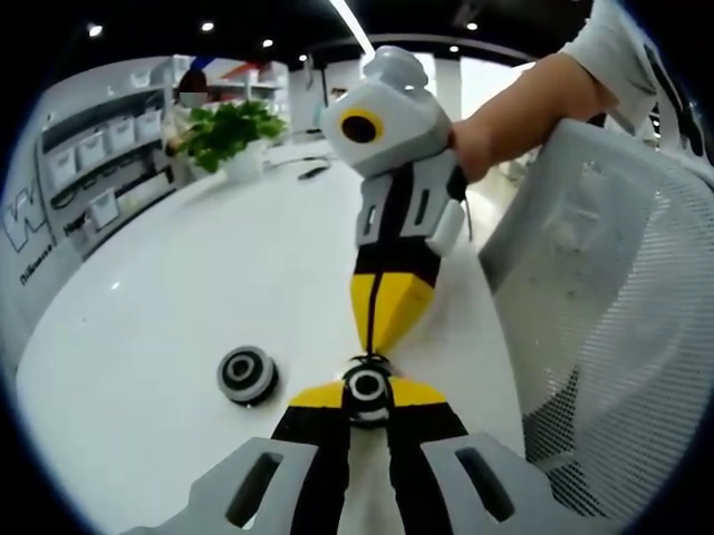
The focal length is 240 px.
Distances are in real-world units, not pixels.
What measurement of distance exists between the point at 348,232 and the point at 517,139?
230 mm

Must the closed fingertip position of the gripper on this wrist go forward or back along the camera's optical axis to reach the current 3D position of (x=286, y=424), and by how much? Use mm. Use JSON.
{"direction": "back", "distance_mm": 49}

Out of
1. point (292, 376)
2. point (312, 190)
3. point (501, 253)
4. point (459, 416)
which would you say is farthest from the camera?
point (312, 190)

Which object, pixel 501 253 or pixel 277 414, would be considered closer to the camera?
pixel 277 414

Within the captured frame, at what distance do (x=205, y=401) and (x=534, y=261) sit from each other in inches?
12.05

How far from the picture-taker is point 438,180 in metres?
0.128

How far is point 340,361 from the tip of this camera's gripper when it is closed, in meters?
0.044

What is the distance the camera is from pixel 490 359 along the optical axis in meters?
0.144

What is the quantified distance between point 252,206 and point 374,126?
1.272ft

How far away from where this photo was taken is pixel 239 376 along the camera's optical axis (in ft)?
0.408

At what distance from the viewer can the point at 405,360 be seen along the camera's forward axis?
0.153 m

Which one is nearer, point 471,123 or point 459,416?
point 459,416

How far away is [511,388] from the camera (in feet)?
0.404

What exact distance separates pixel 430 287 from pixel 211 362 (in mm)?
173

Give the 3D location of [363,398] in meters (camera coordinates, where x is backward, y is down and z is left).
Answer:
(-0.115, 0.067, 0.000)

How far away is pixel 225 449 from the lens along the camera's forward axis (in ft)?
0.323

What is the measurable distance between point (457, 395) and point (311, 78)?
7.609 ft

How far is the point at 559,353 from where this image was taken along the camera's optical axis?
0.441ft

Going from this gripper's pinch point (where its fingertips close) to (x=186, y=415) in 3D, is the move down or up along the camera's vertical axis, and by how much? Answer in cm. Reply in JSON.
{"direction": "down", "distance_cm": 4.4}

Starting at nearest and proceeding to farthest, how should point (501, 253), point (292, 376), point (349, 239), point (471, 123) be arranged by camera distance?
point (292, 376) → point (471, 123) → point (501, 253) → point (349, 239)

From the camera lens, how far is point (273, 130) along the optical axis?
60.2cm

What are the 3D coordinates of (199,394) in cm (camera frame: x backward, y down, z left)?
(-12.9, 8.9, 12.2)

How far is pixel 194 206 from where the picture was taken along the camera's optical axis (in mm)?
528

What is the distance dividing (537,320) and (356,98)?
22.7cm

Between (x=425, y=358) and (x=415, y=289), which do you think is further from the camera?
(x=425, y=358)

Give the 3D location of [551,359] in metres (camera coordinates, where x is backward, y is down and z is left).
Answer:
(-0.142, 0.072, -0.158)

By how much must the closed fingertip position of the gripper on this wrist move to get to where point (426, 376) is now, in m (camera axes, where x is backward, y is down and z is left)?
(-0.025, 0.008, -0.038)
